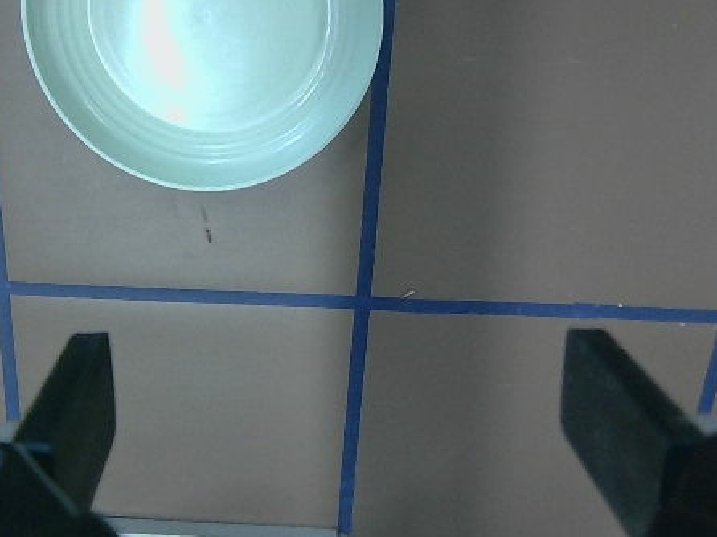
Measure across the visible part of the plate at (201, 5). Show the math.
True span ≈ 19.6 cm
Edge pixels: (21, 8), (383, 8)
Span in the image = 383 − 21 = 362 px
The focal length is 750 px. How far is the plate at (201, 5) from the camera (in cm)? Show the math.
Distance = focal length × true span ÷ span in the image = 750 × 19.6 ÷ 362 = 40.6 cm
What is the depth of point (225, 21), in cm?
42.6
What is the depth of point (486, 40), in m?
0.432
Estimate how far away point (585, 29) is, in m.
0.429
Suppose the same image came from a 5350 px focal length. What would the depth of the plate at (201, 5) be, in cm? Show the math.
Distance = focal length × true span ÷ span in the image = 5350 × 19.6 ÷ 362 = 289.7 cm
